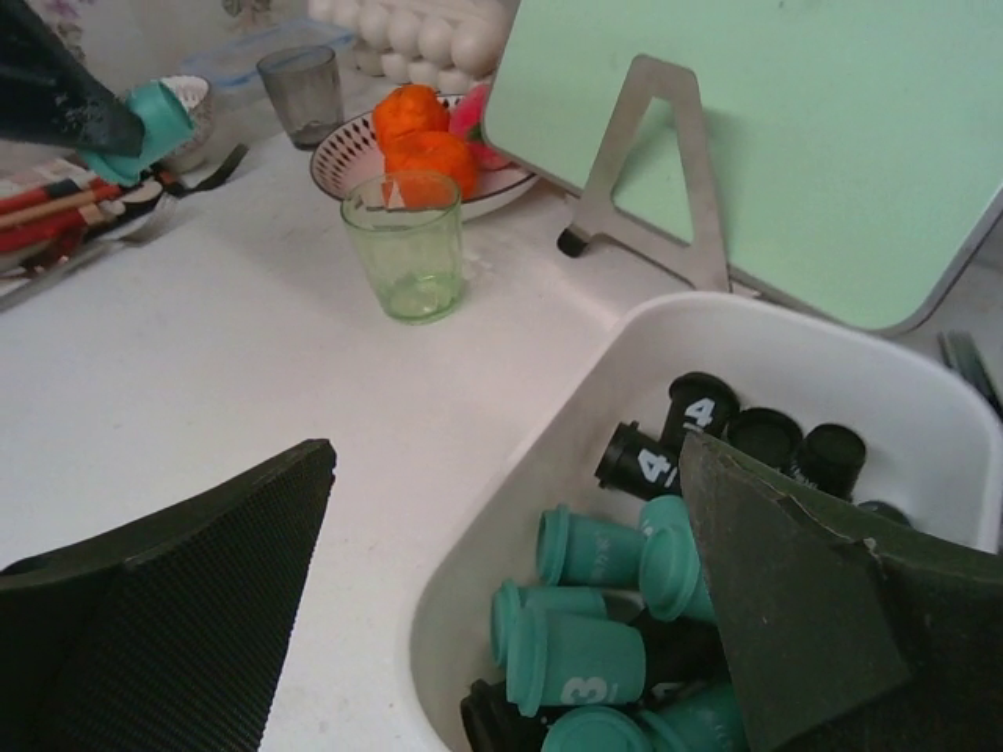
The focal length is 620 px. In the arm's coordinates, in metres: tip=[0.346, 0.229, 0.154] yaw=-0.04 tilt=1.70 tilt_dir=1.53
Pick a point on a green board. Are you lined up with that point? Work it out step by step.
Green board: pixel (854, 110)
Where the gripper would land if lowered vertically: (510, 615)
Gap right in the image ≈ 0.173 m
Gap up in the image ≈ 0.209 m
Image right, in the arm's axes = (cos(yaw), sin(yaw)) = (cos(-0.04), sin(-0.04)) = (0.999, -0.040)
Image up, in the arm's axes = (-sin(yaw), cos(yaw)) = (0.040, 0.999)
Move = gap right · image right + gap up · image up = 0.173 · (0.999, -0.040) + 0.209 · (0.040, 0.999) = (0.181, 0.202) m
Goal = tip + move = (0.346, 0.229) + (0.181, 0.202) = (0.527, 0.431) m
Distance to move = √(0.181² + 0.202²) = 0.271 m
Lined up (within 0.02 m)? 0.271 ≥ 0.02, so no
